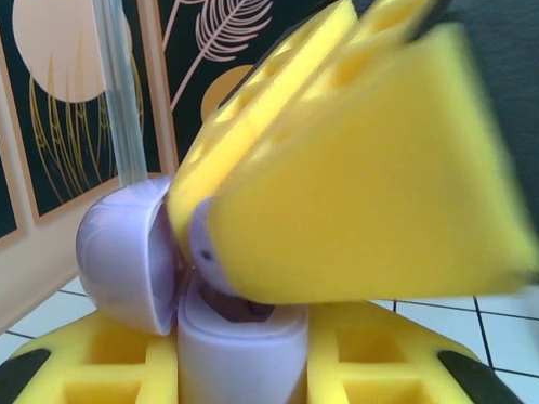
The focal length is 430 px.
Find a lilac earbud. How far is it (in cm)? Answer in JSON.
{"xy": [204, 257], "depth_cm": 6.2}
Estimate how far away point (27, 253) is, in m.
0.662
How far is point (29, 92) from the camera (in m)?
0.662
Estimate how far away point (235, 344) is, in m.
0.061
